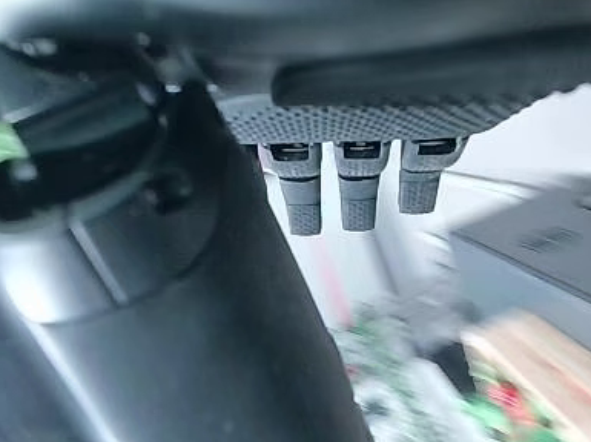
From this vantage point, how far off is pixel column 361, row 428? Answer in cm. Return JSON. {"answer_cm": 10.3}
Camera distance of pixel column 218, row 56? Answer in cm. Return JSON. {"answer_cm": 6.0}
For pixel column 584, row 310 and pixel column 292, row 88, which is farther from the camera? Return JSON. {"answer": "pixel column 584, row 310"}
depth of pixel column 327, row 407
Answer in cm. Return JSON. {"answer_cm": 9.3}
